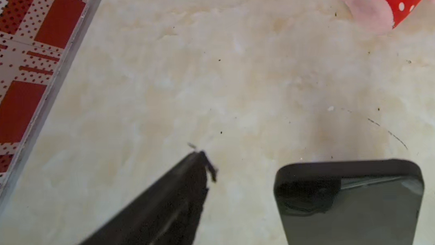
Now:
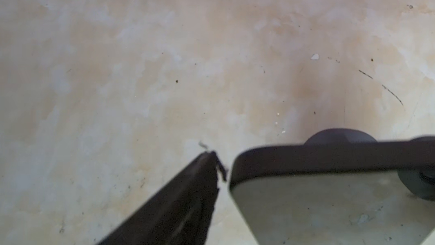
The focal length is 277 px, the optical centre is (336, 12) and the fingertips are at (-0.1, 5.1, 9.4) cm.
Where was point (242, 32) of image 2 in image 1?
[272, 89]
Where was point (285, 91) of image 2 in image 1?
[306, 138]
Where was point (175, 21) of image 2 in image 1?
[220, 82]
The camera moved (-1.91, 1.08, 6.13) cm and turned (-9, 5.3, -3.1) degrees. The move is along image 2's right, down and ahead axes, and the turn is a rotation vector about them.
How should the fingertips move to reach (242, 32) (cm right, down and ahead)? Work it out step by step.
In image 1: (272, 89)
Lens distortion: small
With the camera's turn undone = (272, 89) rotated by (9, -5.3, 3.1) degrees = (244, 41)
Shift in y = 41 - 32 = 9 px, too small to triangulate
Depth by eye ≈ 25.1 cm
Right of the camera = (x - centre x) * depth / focal length = (242 - 336) * 25.1 / 277 = -8.5 cm
Down from the camera = (y - centre y) * depth / focal length = (32 - 12) * 25.1 / 277 = 1.8 cm
From the fingertips = (right, down, depth) - fingertips = (-8.5, 1.8, 25.1) - (-0.1, 5.1, 9.4) = (-8.4, -3.3, 15.7) cm
If I closed now, would that point be between the fingertips? no
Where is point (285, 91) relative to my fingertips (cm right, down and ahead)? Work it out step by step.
In image 1: (306, 138)
Lens distortion: small
With the camera's turn undone = (306, 138) rotated by (9, -5.3, 3.1) degrees = (277, 88)
Shift in x = 277 - 285 = -8 px, too small to triangulate
Depth by eye ≈ 24.2 cm
Right of the camera ≈ -4.5 cm
Down from the camera ≈ 6.4 cm
From the fingertips = (right, down, depth) - fingertips = (-4.5, 6.4, 24.2) - (-0.1, 5.1, 9.4) = (-4.4, 1.3, 14.8) cm
If I closed now, would that point be between the fingertips? no
